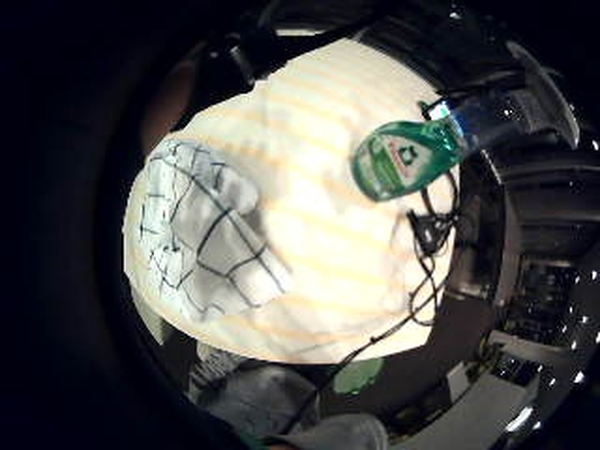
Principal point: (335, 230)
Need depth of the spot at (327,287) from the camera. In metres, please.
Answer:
0.224 m
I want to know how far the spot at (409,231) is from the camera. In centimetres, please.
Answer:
26.8 cm
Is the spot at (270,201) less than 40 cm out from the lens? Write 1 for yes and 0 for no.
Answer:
1
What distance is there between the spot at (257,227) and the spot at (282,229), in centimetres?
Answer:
3.7 cm
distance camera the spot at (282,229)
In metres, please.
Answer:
0.204 m
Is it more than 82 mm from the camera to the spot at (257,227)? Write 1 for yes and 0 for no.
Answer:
1
